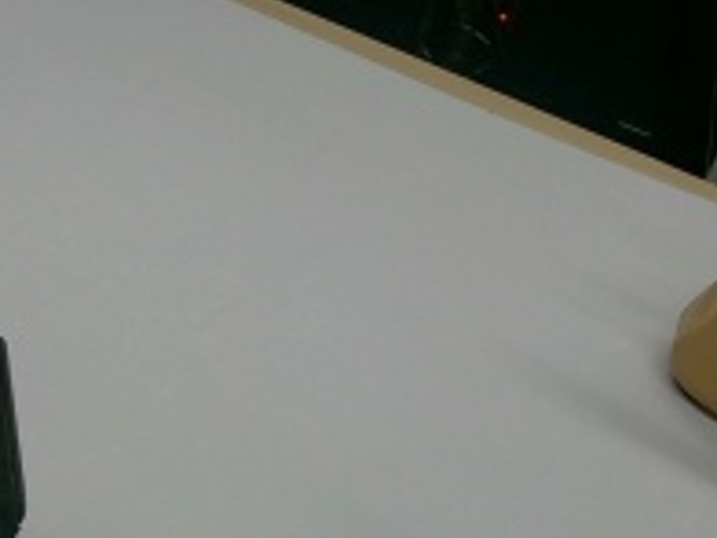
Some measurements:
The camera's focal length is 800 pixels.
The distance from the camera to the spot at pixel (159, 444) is 0.228 meters.
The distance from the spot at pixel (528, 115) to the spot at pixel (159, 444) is 0.443 meters.
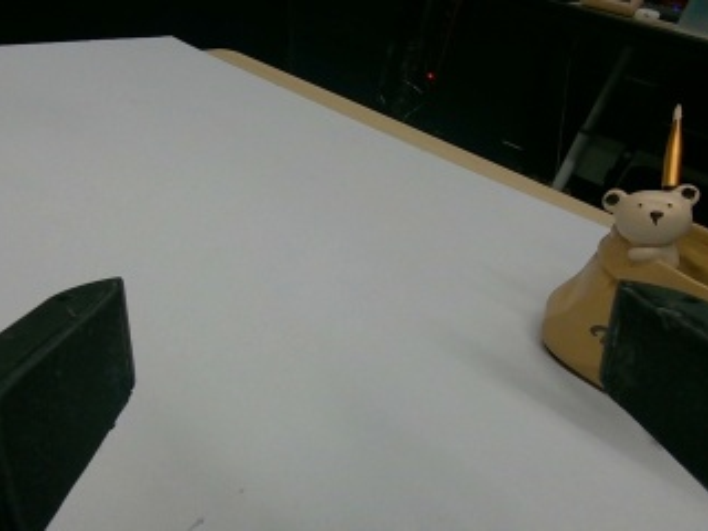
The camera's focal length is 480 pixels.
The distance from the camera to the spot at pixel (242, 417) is 0.202 meters.
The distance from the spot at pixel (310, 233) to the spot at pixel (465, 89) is 1.996 meters.
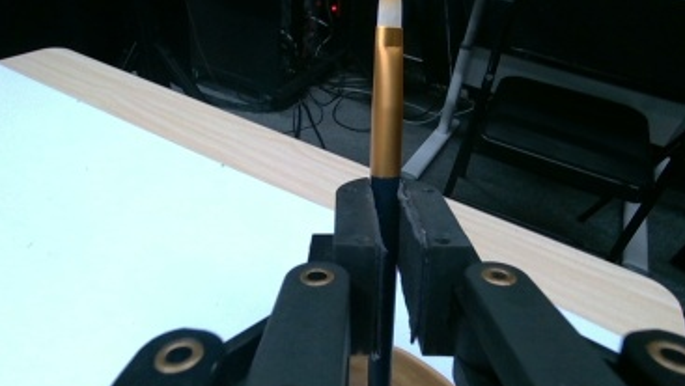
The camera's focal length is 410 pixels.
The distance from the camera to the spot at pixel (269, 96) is 1.685 meters.
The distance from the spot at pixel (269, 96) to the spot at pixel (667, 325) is 1.568 meters.
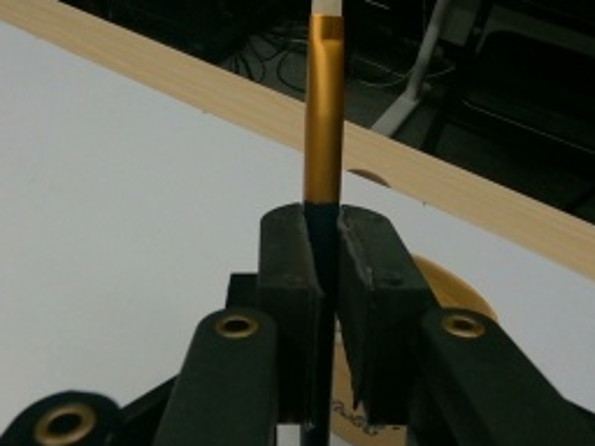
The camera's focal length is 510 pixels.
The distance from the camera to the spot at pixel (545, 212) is 0.446 meters.
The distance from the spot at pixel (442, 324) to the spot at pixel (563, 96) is 1.139 meters.
